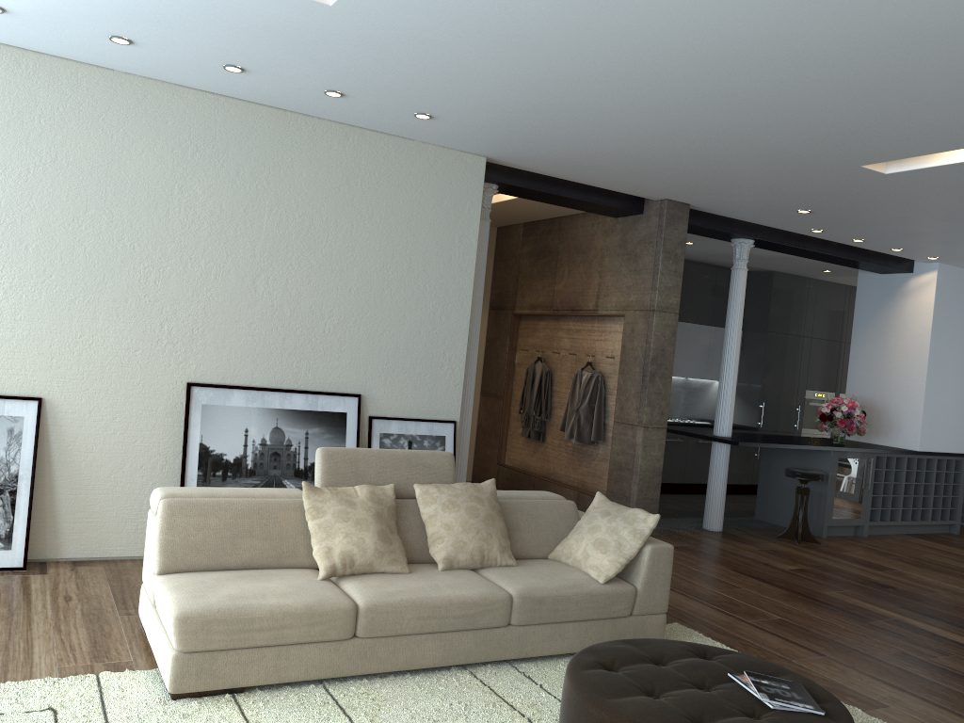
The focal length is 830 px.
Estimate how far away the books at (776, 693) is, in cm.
309.6
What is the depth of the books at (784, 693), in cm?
309.3
